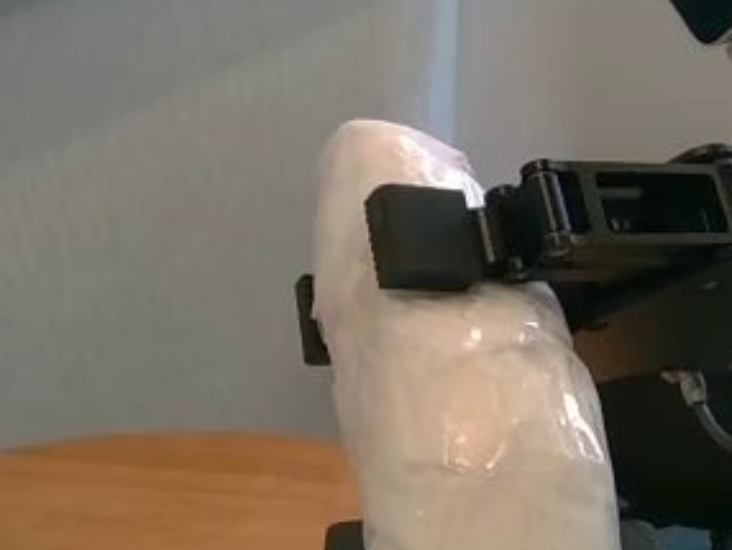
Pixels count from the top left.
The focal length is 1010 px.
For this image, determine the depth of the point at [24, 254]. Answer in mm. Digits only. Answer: 708
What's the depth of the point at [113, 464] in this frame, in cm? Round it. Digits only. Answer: 57
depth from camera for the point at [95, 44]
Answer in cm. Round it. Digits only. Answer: 73
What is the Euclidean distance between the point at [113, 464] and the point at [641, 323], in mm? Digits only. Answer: 429
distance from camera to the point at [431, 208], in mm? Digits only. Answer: 164
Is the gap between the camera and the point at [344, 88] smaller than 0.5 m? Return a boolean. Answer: False
